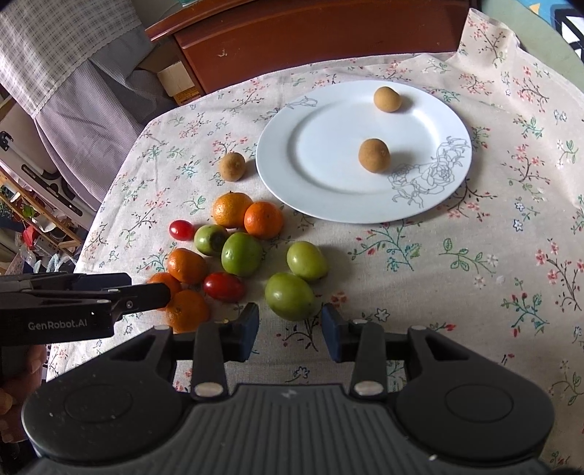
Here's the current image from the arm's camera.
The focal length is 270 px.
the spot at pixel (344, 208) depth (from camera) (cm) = 19.8
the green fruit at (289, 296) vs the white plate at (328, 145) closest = green fruit
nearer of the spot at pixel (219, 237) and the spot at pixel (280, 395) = spot at pixel (280, 395)
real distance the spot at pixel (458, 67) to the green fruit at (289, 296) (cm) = 38.2
